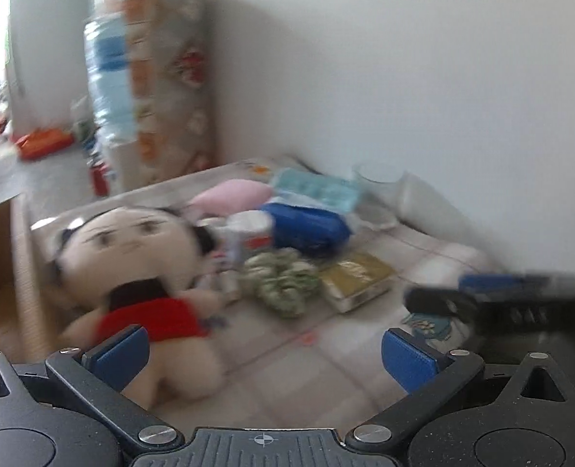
How far from the camera would you say the spot at pixel (395, 242) is? A rough figure will do.

~467 mm

How far off is the spot at pixel (406, 145) from the spot at pixel (67, 172)? A rough figure will do.

~1766 mm

Which sits in front relative to the camera, the spot at pixel (406, 145) or the spot at pixel (476, 14)?

the spot at pixel (476, 14)

Am I right that the spot at pixel (419, 145) is closer to the camera than the spot at pixel (67, 172), or not? Answer yes or no.

yes

Camera distance of the spot at pixel (107, 79)? A rough figure will do.

~900 mm

What's the distance from my viewpoint to the spot at pixel (537, 9)? A rough figure will do.

~257 mm

